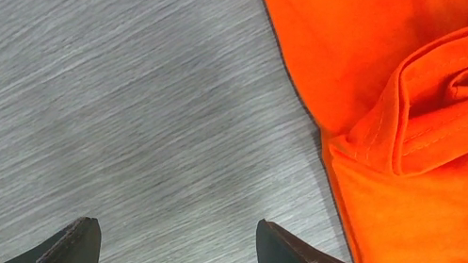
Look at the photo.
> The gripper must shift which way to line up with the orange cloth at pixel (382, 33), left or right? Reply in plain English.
Looks like right.
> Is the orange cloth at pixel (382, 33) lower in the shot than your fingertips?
No.
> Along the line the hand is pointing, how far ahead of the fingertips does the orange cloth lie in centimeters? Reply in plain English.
About 10.4cm, forward only.
